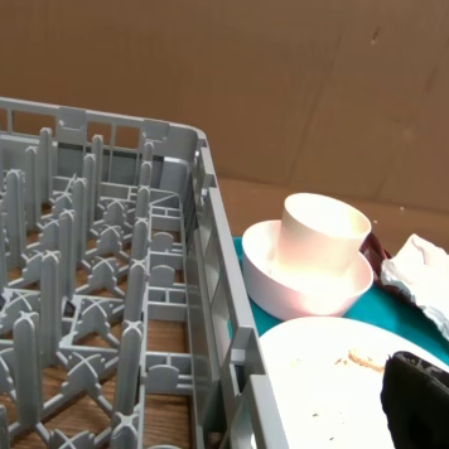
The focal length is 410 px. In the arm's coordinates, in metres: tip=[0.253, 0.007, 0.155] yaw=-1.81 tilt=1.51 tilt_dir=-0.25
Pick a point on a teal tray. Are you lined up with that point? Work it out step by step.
Teal tray: at (377, 309)
Spot straight below the gripper: below the image
Offset right in the image ≈ 0.216 m
Offset up in the image ≈ 0.238 m
Image right, in the arm's axes = (cos(yaw), sin(yaw)) = (cos(-1.81), sin(-1.81)) = (-0.237, -0.972)
Image up, in the arm's axes = (-sin(yaw), cos(yaw)) = (0.972, -0.237)
Move = offset right · image right + offset up · image up = 0.216 · (-0.237, -0.972) + 0.238 · (0.972, -0.237) = (0.180, -0.266) m
Goal = tip + move = (0.253, 0.007) + (0.180, -0.266) = (0.433, -0.259) m
Length of the move = √(0.180² + (-0.266)²) = 0.321 m
Lined up (within 0.02 m)? 0.321 ≥ 0.02, so no
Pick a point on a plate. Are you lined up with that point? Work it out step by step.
Plate: at (327, 387)
Spot straight below the gripper: below the image
Offset right in the image ≈ 0.131 m
Offset up in the image ≈ 0.132 m
Image right, in the arm's axes = (cos(yaw), sin(yaw)) = (cos(-1.81), sin(-1.81)) = (-0.237, -0.972)
Image up, in the arm's axes = (-sin(yaw), cos(yaw)) = (0.972, -0.237)
Move = offset right · image right + offset up · image up = 0.131 · (-0.237, -0.972) + 0.132 · (0.972, -0.237) = (0.097, -0.159) m
Goal = tip + move = (0.253, 0.007) + (0.097, -0.159) = (0.350, -0.152) m
Length of the move = √(0.097² + (-0.159)²) = 0.186 m
Lined up (within 0.02 m)? 0.186 ≥ 0.02, so no
